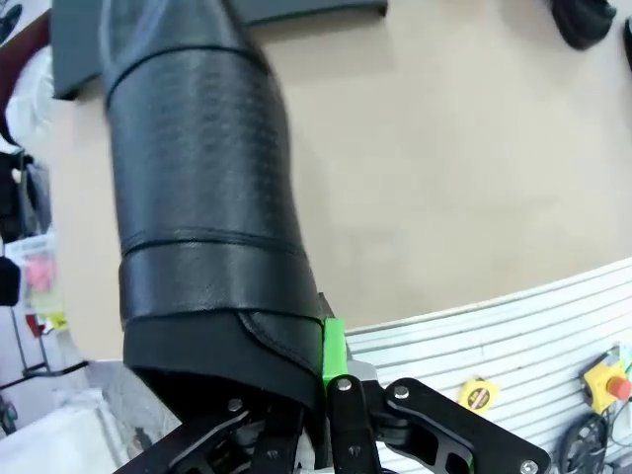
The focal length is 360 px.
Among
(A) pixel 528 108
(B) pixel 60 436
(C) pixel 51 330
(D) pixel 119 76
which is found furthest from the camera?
(C) pixel 51 330

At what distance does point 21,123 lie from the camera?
29.81 inches

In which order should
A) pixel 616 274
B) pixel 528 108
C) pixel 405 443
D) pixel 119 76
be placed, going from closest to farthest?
pixel 405 443 → pixel 119 76 → pixel 528 108 → pixel 616 274

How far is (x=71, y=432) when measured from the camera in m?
1.128

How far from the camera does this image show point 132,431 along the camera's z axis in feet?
4.471

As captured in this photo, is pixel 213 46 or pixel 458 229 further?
pixel 458 229

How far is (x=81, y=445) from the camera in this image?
114.2 cm

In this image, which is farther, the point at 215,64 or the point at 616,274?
the point at 616,274

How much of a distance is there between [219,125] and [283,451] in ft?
0.325

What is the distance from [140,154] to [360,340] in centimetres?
48.0

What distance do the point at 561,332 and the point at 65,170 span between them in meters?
0.833

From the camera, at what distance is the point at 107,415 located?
1342 millimetres

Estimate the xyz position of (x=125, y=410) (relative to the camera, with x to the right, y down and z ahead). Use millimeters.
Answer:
(-876, 767, 1362)

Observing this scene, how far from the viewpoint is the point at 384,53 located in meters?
0.396

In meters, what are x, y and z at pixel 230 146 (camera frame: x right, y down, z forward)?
(-0.028, -0.031, 0.110)

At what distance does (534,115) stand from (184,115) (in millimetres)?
441

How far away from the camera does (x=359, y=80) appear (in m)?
0.398

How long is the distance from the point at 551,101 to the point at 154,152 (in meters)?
0.482

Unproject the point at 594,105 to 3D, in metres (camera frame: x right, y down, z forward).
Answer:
(0.395, -0.196, 0.373)

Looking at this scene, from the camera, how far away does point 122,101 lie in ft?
0.375

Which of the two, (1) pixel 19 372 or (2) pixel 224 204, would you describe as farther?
(1) pixel 19 372

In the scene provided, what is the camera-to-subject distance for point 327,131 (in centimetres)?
40.1

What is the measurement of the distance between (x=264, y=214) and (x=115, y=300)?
0.406m
